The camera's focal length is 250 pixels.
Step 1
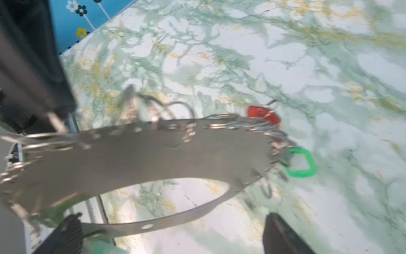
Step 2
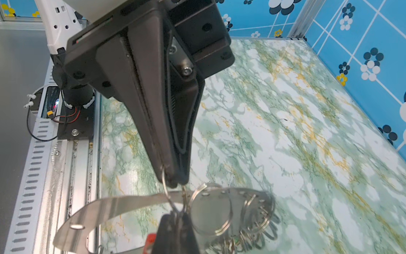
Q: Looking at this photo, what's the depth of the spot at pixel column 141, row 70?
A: 12.7cm
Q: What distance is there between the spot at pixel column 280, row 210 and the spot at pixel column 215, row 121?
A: 21.2cm
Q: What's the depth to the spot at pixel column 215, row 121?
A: 60.4cm
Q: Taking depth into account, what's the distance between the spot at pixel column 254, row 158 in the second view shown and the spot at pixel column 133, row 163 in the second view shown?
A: 26.0cm
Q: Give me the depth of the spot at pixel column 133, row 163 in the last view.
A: 49.1cm
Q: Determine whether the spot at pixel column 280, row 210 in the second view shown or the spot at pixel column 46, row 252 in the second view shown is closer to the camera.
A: the spot at pixel column 46, row 252 in the second view shown
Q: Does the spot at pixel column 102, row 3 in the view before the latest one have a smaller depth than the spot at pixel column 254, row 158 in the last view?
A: nope
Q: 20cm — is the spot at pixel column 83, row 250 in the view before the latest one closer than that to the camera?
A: yep
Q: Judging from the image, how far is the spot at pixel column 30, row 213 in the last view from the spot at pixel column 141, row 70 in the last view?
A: 40.0cm
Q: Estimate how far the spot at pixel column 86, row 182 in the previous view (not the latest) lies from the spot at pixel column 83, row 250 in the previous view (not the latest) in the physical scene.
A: 6.2cm
